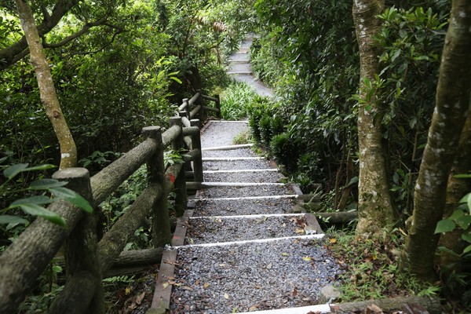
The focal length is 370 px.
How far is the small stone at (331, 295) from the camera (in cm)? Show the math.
Edges: (319, 295), (340, 295)
True size ~ 14.4 cm
Size in the image = 340 - 319 = 21 px
Depth = focal length * true size / size in the image = 370 * 14.4 / 21 = 253.7 cm
